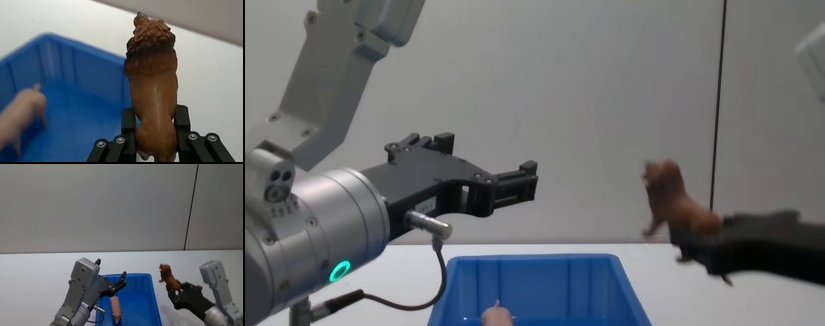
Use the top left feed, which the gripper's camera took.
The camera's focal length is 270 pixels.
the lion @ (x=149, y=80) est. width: 28 mm
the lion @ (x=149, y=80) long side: 80 mm
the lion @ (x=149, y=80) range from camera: 163 mm
